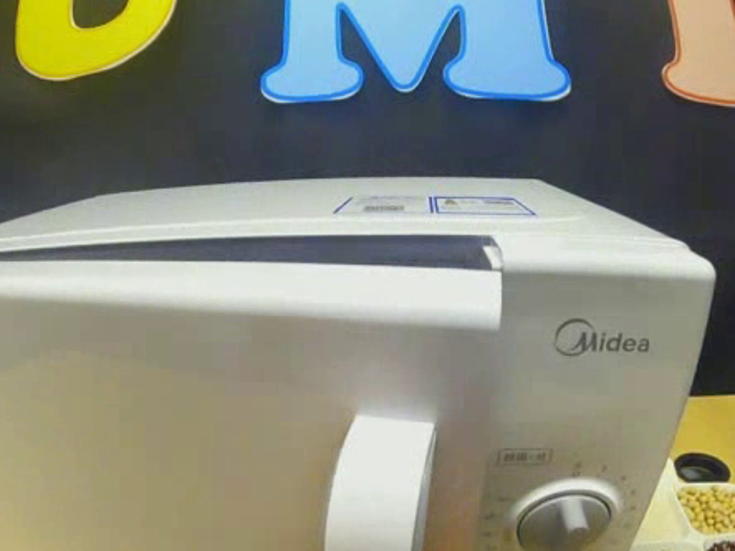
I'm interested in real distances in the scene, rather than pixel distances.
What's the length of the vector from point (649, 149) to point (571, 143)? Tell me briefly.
About 9.3 centimetres.
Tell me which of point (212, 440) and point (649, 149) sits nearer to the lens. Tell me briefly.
That's point (212, 440).
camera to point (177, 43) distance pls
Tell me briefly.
About 59.1 centimetres.
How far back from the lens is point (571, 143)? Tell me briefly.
Roughly 56.5 centimetres.
